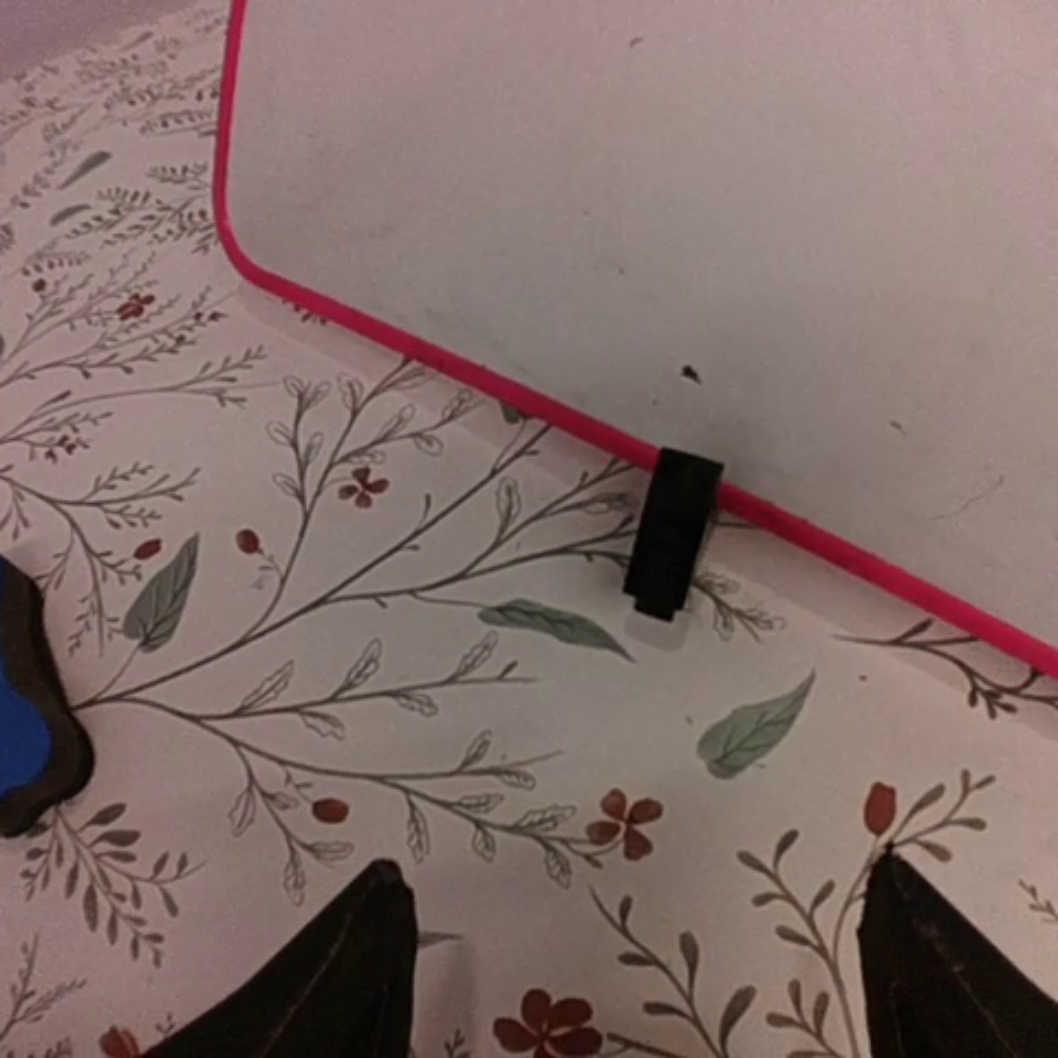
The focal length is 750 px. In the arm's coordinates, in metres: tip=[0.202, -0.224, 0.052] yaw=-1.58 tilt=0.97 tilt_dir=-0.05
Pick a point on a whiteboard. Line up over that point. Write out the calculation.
Whiteboard: at (984, 274)
Spot straight below the gripper: (626, 903)
Gap right in the picture ≈ 0.060 m
Gap up in the picture ≈ 0.096 m
Picture right, in the arm's axes = (cos(yaw), sin(yaw)) = (cos(-1.58), sin(-1.58)) = (-0.009, -1.000)
Picture up, in the arm's axes = (-sin(yaw), cos(yaw)) = (1.000, -0.009)
Move = gap right × picture right + gap up × picture up = 0.060 × (-0.009, -1.000) + 0.096 × (1.000, -0.009) = (0.095, -0.061) m
Goal = tip + move = (0.202, -0.224) + (0.095, -0.061) = (0.297, -0.285) m
Length of the move = √(0.095² + (-0.061)²) = 0.113 m
Lined up already (within 0.02 m)? 0.113 ≥ 0.02, so no
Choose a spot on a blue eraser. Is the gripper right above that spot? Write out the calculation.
Blue eraser: at (18, 754)
Spot straight below the gripper: (626, 903)
Gap right in the picture ≈ -0.137 m
Gap up in the picture ≈ 0.014 m
Picture right, in the arm's axes = (cos(yaw), sin(yaw)) = (cos(-1.58), sin(-1.58)) = (-0.009, -1.000)
Picture up, in the arm's axes = (-sin(yaw), cos(yaw)) = (1.000, -0.009)
Move = gap right × picture right + gap up × picture up = -0.137 × (-0.009, -1.000) + 0.014 × (1.000, -0.009) = (0.015, 0.137) m
Goal = tip + move = (0.202, -0.224) + (0.015, 0.137) = (0.217, -0.087) m
Length of the move = √(0.015² + 0.137²) = 0.138 m
Lined up (within 0.02 m)? 0.138 ≥ 0.02, so no
